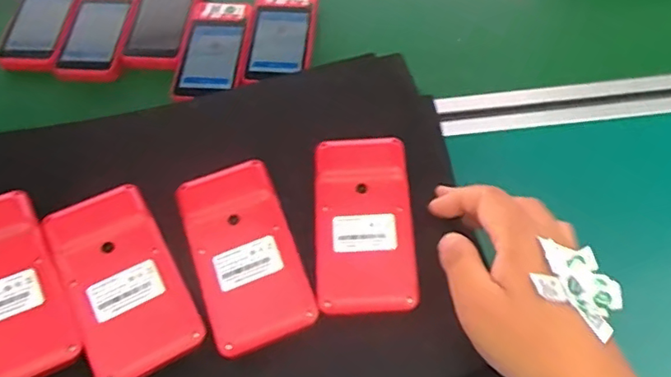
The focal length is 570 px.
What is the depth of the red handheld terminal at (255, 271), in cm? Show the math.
Edges: (214, 172), (273, 342)
Physical size ≈ 11.5 cm
Size in the image = √((273 - 214)² + (342 - 172)²) = 180 px
Depth = focal length × physical size / size in the image = 570 × 11.5 / 180 = 36.4 cm
